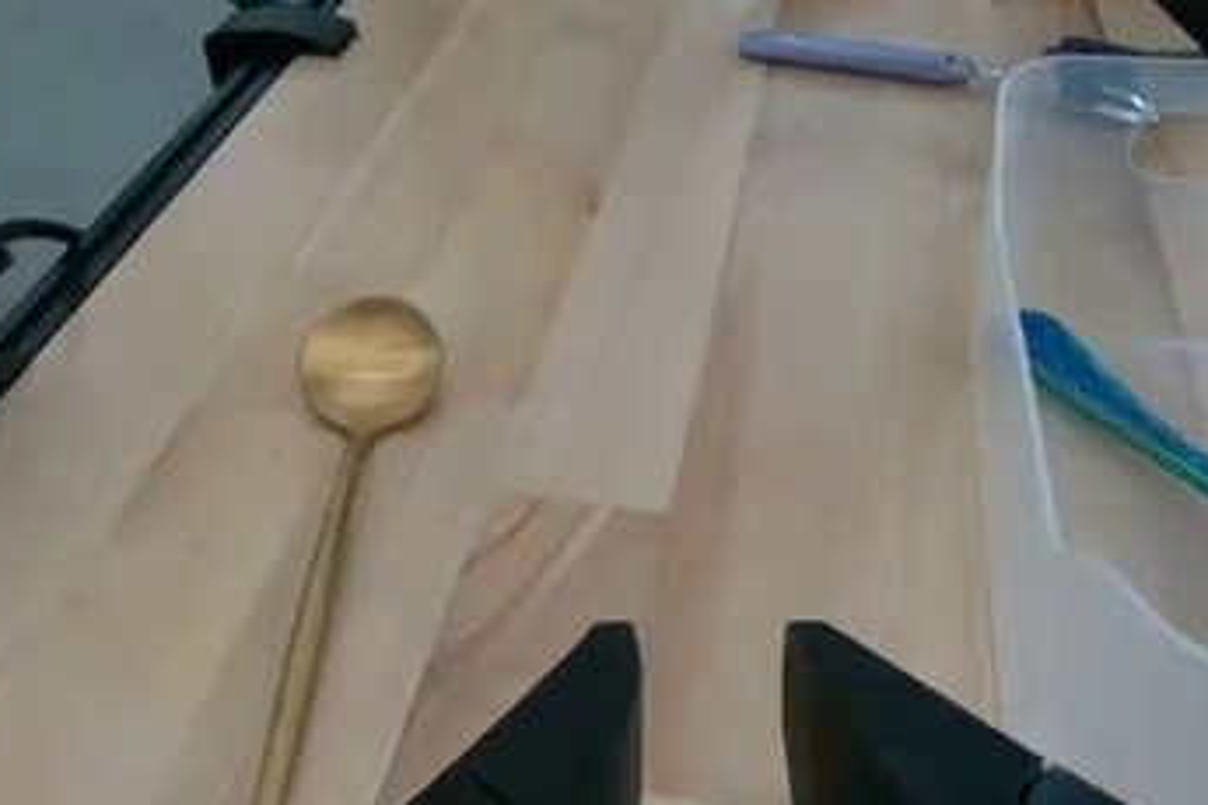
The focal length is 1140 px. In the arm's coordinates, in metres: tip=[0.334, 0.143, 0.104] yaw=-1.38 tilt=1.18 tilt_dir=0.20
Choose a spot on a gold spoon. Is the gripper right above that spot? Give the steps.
Gold spoon: at (358, 390)
Going straight down, the gripper lands: below the picture
Error right in the picture: about -0.085 m
Error up in the picture: about 0.170 m
Picture right, in the arm's axes = (cos(yaw), sin(yaw)) = (cos(-1.38), sin(-1.38)) = (0.190, -0.982)
Picture up, in the arm's axes = (-sin(yaw), cos(yaw)) = (0.982, 0.190)
Move = error right * picture right + error up * picture up = -0.085 * (0.190, -0.982) + 0.170 * (0.982, 0.190) = (0.151, 0.116) m
New position = tip + move = (0.334, 0.143) + (0.151, 0.116) = (0.485, 0.259) m
Distance to move = sqrt(0.151^2 + 0.116^2) = 0.190 m
Lined up (within 0.02 m)? 0.190 >= 0.02, so no
